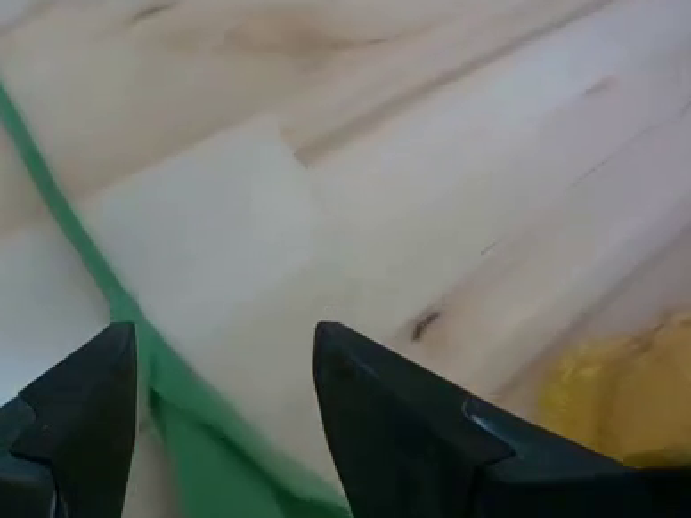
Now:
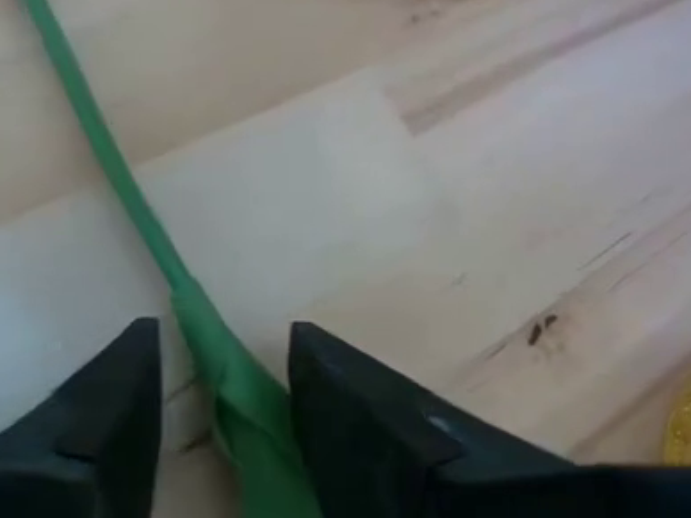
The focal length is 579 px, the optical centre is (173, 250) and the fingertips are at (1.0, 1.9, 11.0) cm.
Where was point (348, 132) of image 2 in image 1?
[251, 166]
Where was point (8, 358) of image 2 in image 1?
out of view
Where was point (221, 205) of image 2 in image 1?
[148, 232]
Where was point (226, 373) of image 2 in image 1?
[157, 372]
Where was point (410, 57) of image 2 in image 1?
[303, 100]
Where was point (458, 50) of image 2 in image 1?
[346, 91]
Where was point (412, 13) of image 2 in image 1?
[304, 63]
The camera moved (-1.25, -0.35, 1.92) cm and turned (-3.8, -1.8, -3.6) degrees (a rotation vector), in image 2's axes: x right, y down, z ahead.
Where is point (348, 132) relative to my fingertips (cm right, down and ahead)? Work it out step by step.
Match in image 1: (251, 166)
Lens distortion: small
Without the rotation = (251, 166) rotated by (3.8, 1.8, 3.6) degrees = (277, 132)
Shift in x = 277 − 348 = -71 px
Pixels from centre = 277 − 173 = 104 px
Depth = (focal length × move right − pixels from centre × move ahead) ÷ shift = (579 × (-1.25) − 104 × 1.92) ÷ (-71) = (-723.75 − 199.68) ÷ (-71) = -923.43 ÷ (-71) = 13.0 cm
Right of the camera = (x − centre x) × depth ÷ focal length = (348 − 173) × 13.0 ÷ 579 = 3.9 cm
Down from the camera = (y − centre y) × depth ÷ focal length = (132 − 250) × 13.0 ÷ 579 = -2.6 cm
From the fingertips = (right, down, depth) − fingertips = (3.9, -2.6, 13.0) − (1.0, 1.9, 11.0) = (2.9, -4.5, 2.0) cm
Between the fingers? no
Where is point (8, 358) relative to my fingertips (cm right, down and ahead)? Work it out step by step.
Match in image 1: out of view, so can't triangulate
Depth by eye ≈ 9.9 cm
Right of the camera = (x − centre x) × depth ÷ focal length = (8 − 173) × 9.9 ÷ 579 = -2.8 cm
Down from the camera = (y − centre y) × depth ÷ focal length = (358 − 250) × 9.9 ÷ 579 = 1.8 cm
From the fingertips = (right, down, depth) − fingertips = (-2.8, 1.8, 9.9) − (1.0, 1.9, 11.0) = (-3.8, -0.1, -1.1) cm
Between the fingers? maybe
